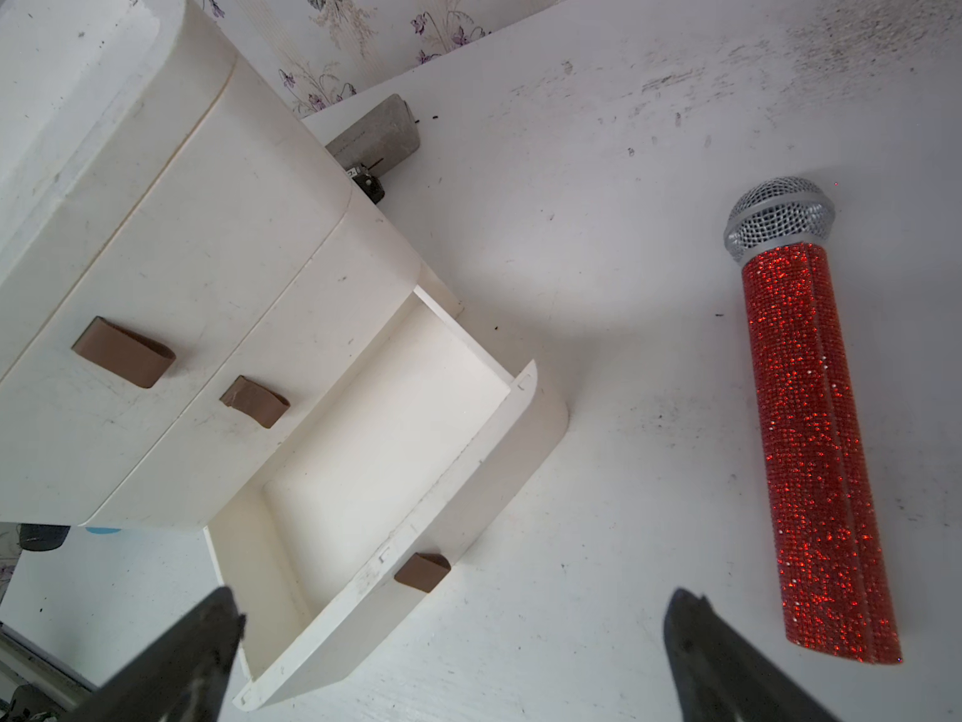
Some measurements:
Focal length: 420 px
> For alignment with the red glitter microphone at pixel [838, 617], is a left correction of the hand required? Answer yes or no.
No.
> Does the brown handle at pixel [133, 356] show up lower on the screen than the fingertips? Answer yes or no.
No.
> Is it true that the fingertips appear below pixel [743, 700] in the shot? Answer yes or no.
No.
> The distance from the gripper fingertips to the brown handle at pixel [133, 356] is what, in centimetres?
20.0 centimetres.
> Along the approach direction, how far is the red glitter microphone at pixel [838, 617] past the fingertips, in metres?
0.057 metres.
